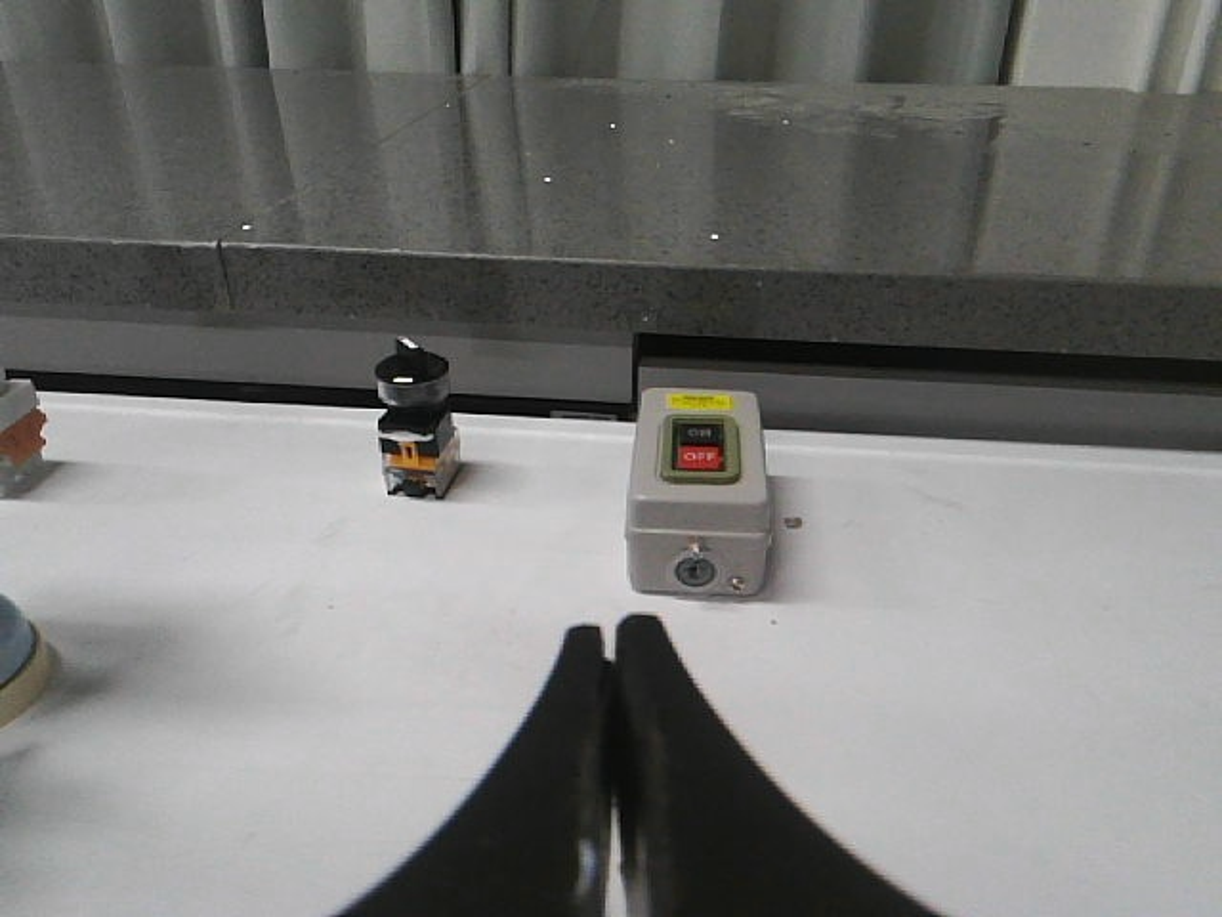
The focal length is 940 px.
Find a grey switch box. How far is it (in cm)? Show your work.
Location: (697, 530)
Edges: (629, 491), (768, 491)
Span in the image = 768 - 629 = 139 px
Real span ~ 5.6 cm
Distance = focal length * real span / span in the image = 940 * 5.6 / 139 = 37.9 cm
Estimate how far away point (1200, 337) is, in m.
0.458
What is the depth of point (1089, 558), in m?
0.420
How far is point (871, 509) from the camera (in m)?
0.453
